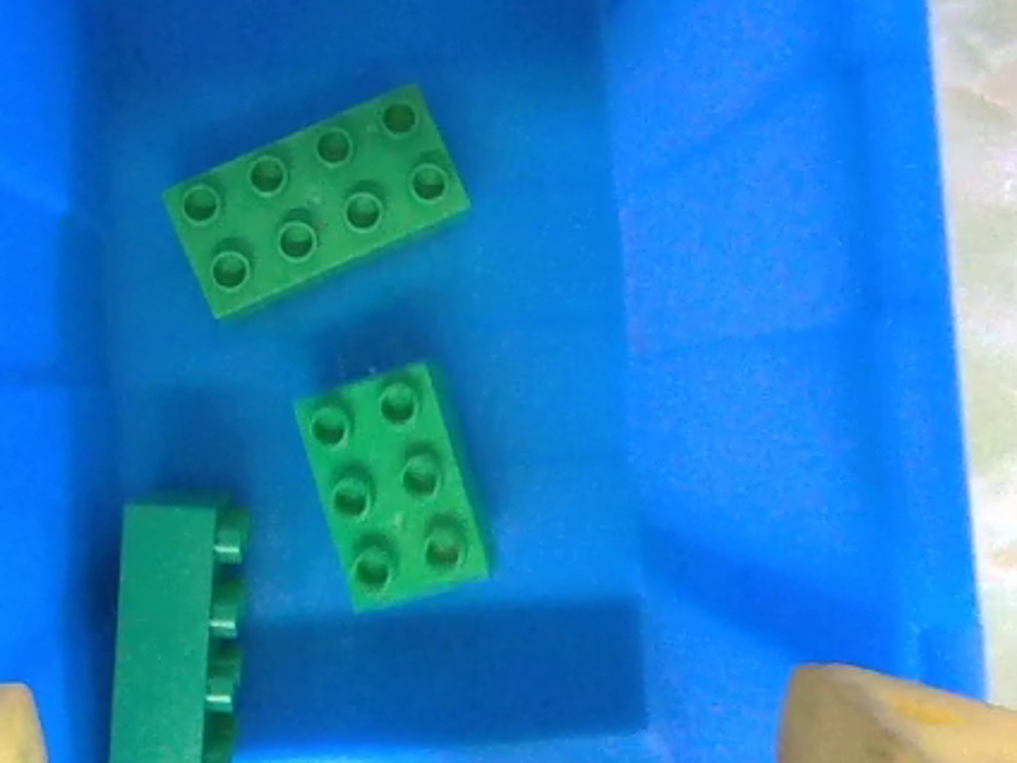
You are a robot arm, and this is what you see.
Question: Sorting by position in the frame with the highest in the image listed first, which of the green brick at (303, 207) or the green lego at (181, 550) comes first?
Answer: the green brick

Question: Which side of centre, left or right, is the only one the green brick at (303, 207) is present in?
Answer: left

